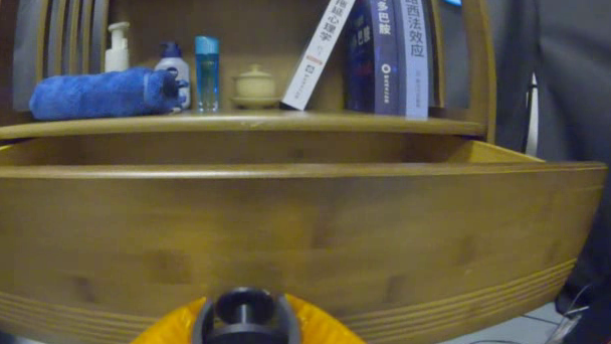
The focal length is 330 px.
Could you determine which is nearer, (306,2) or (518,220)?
(518,220)

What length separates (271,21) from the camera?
58.9 centimetres

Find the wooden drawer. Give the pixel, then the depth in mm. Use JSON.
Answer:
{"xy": [239, 235], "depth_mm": 142}

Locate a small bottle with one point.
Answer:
(176, 65)

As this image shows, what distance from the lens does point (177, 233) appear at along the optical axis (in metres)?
0.137

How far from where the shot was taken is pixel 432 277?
16.7 centimetres

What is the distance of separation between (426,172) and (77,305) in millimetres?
197

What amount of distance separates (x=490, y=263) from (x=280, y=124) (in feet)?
0.691

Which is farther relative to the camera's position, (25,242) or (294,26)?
(294,26)

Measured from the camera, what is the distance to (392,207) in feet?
0.499

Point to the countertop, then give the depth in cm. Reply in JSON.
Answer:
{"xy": [239, 124], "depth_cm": 27.9}

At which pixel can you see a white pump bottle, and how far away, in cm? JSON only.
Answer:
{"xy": [117, 47], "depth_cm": 45.8}

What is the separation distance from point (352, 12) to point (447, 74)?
1.271 feet

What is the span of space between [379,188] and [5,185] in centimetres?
18.5

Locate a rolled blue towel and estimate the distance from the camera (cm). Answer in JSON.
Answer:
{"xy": [104, 93], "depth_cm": 29.5}

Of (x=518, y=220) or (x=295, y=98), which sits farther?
(x=295, y=98)

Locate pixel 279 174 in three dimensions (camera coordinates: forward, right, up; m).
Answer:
(0.139, -0.011, -0.001)

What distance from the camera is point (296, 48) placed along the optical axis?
24.14 inches

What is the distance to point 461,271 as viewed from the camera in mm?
171

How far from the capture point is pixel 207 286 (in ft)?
0.474

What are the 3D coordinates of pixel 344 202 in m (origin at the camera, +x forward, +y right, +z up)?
(0.147, 0.018, -0.016)

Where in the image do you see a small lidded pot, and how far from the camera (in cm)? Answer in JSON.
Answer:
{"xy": [255, 86], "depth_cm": 51.1}

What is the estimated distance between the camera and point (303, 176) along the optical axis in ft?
0.461
